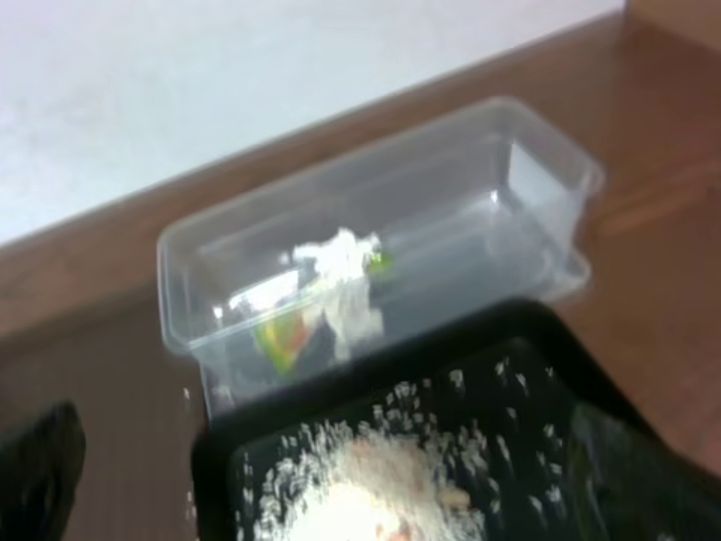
Which of the two, point [41, 215] or point [59, 459], is further from the camera? Answer: Point [41, 215].
Using depth, how far is point [41, 215] from point [654, 90]? Answer: 0.757 m.
Find the depth of point [272, 143]. Answer: 0.647 m.
For this photo, is point [101, 125] or point [251, 516] closer to the camera? Answer: Point [251, 516].
what is distance between point [59, 459] and point [101, 125] Answer: 0.589 m.
Depth reading at point [353, 84]? Answer: 0.638 m.
the camera and point [654, 90] less than 0.3 m apart? (Y/N) Answer: N.
